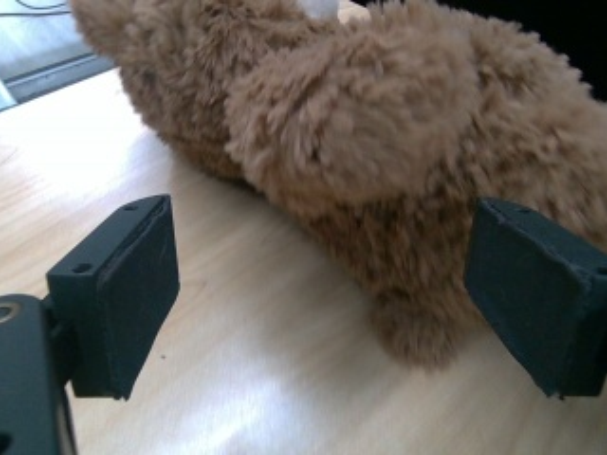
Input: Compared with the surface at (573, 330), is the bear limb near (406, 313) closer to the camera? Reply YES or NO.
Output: NO
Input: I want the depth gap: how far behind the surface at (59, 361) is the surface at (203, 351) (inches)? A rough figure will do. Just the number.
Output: 5
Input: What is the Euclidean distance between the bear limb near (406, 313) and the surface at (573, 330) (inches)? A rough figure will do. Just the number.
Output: 5
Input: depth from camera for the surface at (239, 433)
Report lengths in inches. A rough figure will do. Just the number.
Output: 7
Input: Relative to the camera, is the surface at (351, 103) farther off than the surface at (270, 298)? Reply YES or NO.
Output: NO
